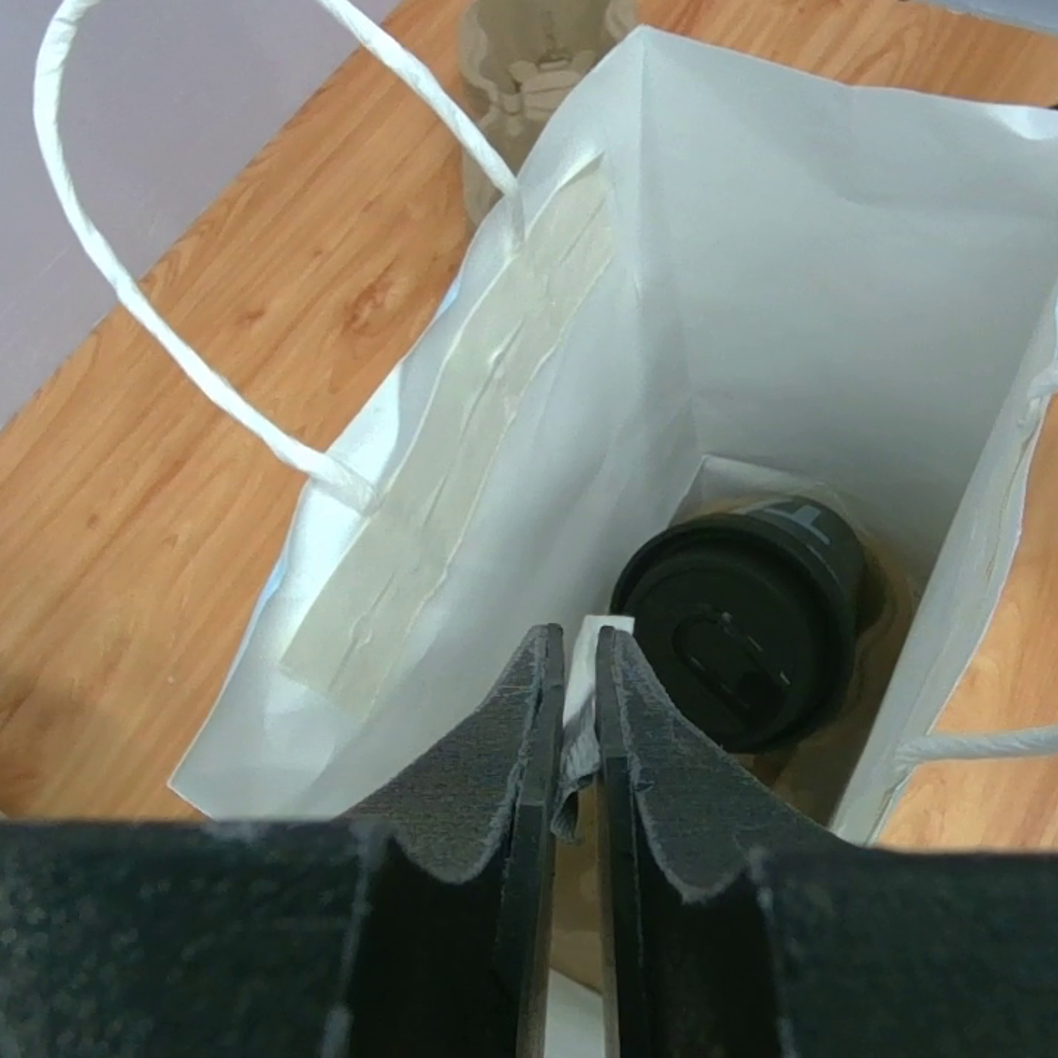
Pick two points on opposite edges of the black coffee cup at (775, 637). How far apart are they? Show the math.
Physical span ≈ 8.4 cm
Edges: (699, 517), (829, 720)
Apparent span = √((829 − 699)² + (720 − 517)²) = 241 px
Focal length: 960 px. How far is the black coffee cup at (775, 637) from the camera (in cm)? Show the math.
Distance from the camera = focal length × physical span ÷ apparent span = 960 × 8.4 ÷ 241 = 33.5 cm
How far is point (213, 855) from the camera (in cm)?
3.2
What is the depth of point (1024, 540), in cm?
44.3
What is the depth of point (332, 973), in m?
0.03
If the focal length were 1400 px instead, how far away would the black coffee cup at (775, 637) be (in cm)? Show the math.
Distance from the camera = focal length × physical span ÷ apparent span = 1400 × 8.4 ÷ 241 = 48.8 cm
